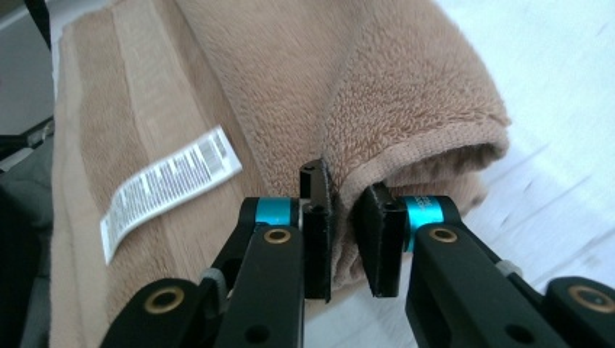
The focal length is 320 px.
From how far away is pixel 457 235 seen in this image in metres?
0.069

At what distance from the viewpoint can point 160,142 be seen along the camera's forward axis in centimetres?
20.1

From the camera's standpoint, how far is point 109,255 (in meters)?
0.165

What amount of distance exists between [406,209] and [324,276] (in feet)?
0.089

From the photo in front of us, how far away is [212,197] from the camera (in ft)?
0.536

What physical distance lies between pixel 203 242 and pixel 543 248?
0.475 feet

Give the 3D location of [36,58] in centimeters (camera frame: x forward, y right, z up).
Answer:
(156.3, -134.8, 57.4)

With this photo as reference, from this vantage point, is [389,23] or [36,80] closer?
[389,23]

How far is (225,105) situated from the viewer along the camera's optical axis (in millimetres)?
195

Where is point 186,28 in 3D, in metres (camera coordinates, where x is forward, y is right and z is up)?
(0.252, -0.097, 0.117)

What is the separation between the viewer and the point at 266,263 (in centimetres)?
6.1

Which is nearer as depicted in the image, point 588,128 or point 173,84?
point 588,128

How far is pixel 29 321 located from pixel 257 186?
246 mm

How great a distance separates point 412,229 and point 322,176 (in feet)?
0.098

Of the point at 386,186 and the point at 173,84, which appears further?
the point at 173,84

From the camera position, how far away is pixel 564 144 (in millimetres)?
136

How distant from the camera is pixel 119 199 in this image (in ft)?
0.585

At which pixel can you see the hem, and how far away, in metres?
(348, 189), 0.090 metres
